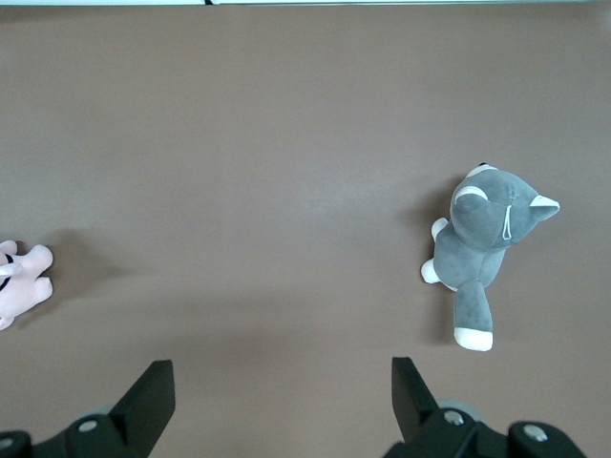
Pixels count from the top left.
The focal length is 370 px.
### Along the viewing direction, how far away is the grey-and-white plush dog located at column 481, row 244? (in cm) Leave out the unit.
51.9

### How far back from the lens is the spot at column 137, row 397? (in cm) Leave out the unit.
11.9

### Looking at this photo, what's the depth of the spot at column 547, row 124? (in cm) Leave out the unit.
64.3

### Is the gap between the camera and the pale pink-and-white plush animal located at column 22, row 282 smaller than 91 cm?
yes

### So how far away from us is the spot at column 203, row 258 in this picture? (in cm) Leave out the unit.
62.9

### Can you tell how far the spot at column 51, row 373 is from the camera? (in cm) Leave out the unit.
62.1

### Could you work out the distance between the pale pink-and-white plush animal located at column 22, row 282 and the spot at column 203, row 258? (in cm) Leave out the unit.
27.4

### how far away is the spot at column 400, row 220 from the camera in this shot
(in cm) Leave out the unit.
63.8

